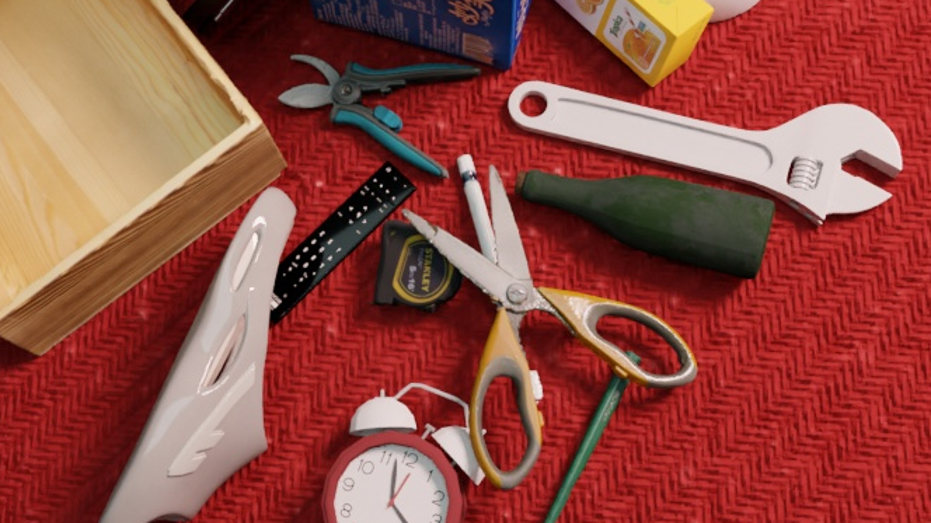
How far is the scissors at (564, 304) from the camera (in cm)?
85.2
